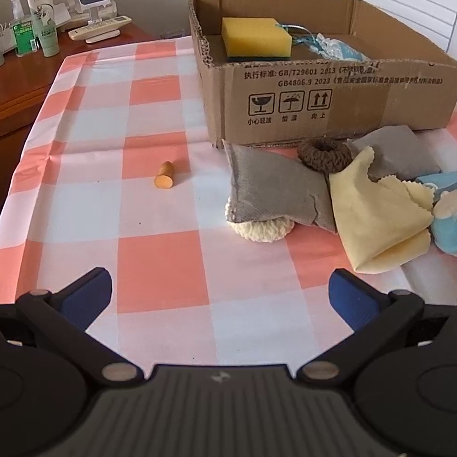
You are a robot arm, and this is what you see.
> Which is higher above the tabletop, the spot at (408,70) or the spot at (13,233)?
spot at (408,70)
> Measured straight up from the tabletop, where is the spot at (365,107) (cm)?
3.5
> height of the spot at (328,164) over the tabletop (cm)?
1.9
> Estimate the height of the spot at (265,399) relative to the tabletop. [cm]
12.1
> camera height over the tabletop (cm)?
18.2
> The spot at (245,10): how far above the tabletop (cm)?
4.5
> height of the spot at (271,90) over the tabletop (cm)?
5.5
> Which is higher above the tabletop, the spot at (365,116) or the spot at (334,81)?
spot at (334,81)
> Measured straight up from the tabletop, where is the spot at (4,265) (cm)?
0.0
